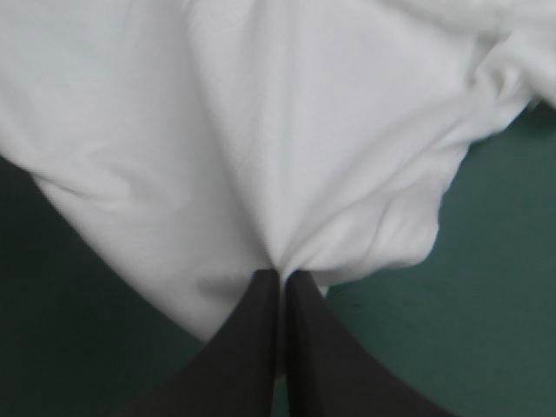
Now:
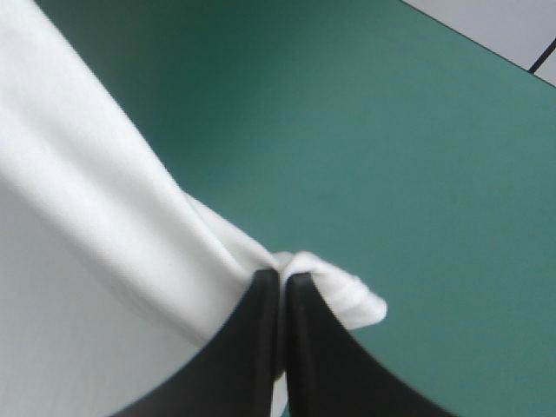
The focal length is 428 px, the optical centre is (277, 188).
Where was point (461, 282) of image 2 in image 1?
out of view
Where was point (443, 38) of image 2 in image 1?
out of view
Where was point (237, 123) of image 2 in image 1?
out of view
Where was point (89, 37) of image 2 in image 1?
out of view
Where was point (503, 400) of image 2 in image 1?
out of view
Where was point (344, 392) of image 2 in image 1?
on the gripper
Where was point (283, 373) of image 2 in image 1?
on the gripper
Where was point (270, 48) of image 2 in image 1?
out of view
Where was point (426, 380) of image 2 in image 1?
out of view
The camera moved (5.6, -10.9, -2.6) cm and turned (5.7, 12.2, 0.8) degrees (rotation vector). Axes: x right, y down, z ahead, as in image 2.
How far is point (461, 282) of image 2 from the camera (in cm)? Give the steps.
Same point in image 1: out of view, so can't triangulate
Estimated depth ≈ 38.0 cm
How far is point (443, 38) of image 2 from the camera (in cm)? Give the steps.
Same point in image 1: out of view, so can't triangulate
Estimated depth ≈ 47.4 cm
